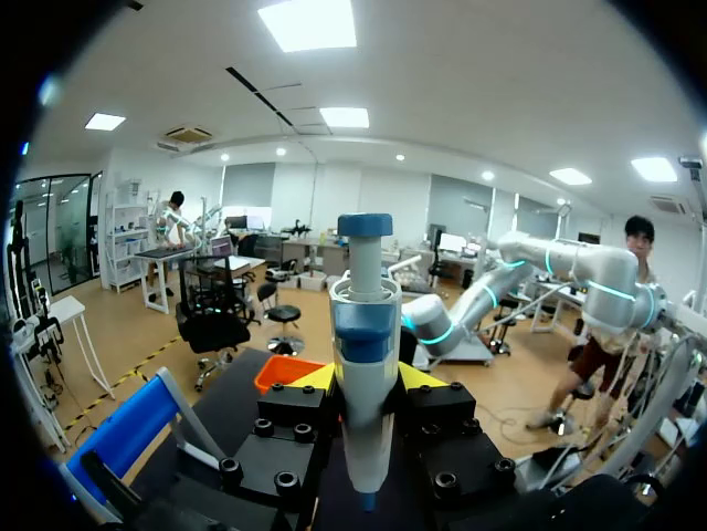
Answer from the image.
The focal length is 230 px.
Q: what is distance between the surface at (413, 142) and the surface at (299, 291)
A: It's about 3.05 m.
Q: Camera-to-surface at (531, 343) range?
A: The surface at (531, 343) sits about 2.59 m away.
Q: I want to know how far the surface at (383, 132) is from the surface at (193, 325).
A: I get 3.41 m.
Q: Calculate the distance from the surface at (531, 343) to the surface at (292, 96).
A: I'd say 4.36 m.
Q: Please tell me the depth of the surface at (299, 291) as seen from the camera.
A: Close to 3.70 m.
Q: what depth is the surface at (276, 356) at
A: Approximately 0.64 m.
Q: Compute the depth of the surface at (193, 325) in camera coordinates.
A: Its depth is about 1.33 m.
Q: Which is the more distant of the surface at (292, 96) and the surface at (413, 142)?
A: The surface at (413, 142), it's more distant.
